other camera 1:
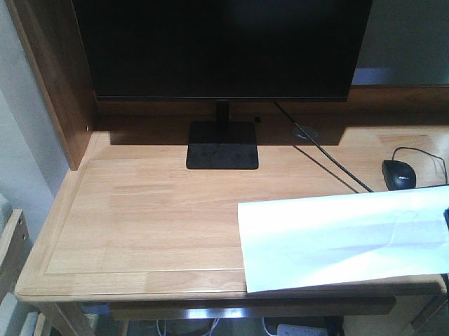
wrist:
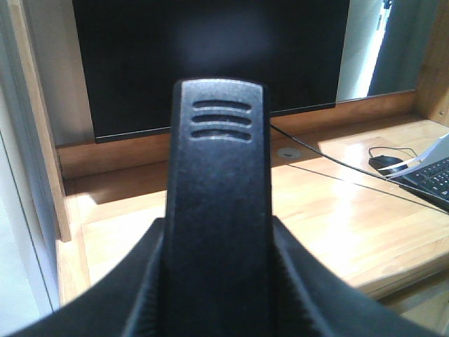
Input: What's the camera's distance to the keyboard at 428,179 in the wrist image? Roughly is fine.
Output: Depth: 77 cm.
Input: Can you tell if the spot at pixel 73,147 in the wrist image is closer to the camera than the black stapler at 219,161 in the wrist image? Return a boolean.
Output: false
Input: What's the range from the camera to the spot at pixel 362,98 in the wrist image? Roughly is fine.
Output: The depth is 110 cm.
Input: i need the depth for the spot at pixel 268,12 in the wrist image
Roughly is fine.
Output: Approximately 65 cm.
